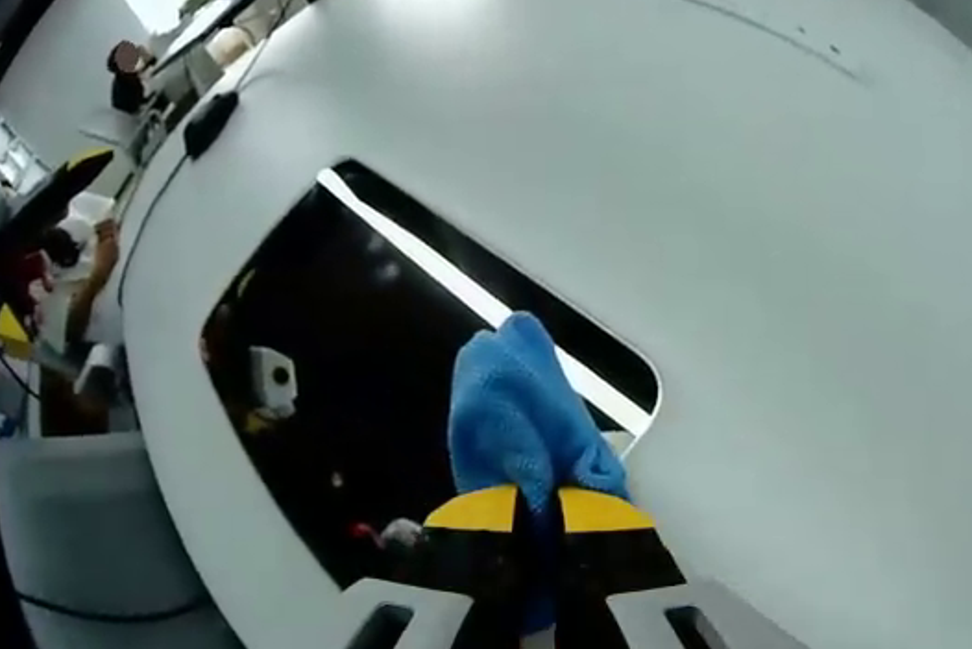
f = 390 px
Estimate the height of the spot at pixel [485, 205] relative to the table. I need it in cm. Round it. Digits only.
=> 0
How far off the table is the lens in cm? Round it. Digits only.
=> 15
